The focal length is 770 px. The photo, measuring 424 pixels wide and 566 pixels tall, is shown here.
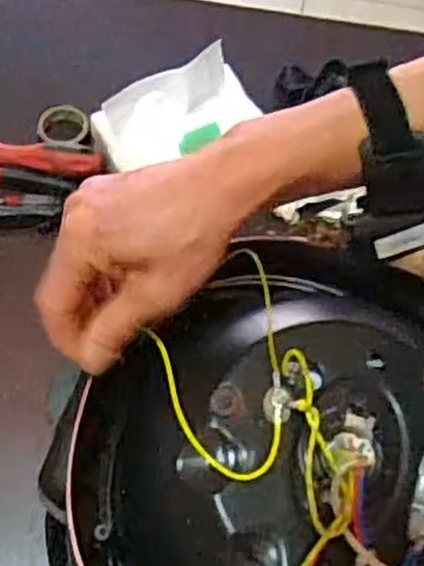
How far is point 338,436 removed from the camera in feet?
1.35

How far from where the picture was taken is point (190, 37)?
0.83 metres

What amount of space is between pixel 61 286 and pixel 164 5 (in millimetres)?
520

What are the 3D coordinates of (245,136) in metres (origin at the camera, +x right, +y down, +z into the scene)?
(0.018, -0.077, 0.402)

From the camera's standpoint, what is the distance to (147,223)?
0.39 meters

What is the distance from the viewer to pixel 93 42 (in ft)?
2.72

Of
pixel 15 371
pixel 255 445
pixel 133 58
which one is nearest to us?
pixel 255 445

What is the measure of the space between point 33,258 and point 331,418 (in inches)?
13.76

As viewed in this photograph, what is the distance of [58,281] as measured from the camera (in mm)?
405

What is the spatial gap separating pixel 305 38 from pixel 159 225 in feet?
1.69

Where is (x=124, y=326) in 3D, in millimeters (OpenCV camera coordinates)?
(-47, 22, 413)

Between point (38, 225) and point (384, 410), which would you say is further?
point (38, 225)

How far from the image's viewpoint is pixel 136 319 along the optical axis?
0.41 metres

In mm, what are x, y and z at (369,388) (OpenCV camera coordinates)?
(83, 55, 422)

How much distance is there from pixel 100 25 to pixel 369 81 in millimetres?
304

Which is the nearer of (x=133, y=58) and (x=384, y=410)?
(x=384, y=410)

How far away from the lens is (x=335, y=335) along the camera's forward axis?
0.43 m

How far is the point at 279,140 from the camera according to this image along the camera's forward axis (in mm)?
396

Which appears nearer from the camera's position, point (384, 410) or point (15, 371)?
point (384, 410)

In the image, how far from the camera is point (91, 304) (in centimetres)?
42.2

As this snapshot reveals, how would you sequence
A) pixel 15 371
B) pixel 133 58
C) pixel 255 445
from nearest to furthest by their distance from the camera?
pixel 255 445 < pixel 15 371 < pixel 133 58

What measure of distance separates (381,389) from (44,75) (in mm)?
576
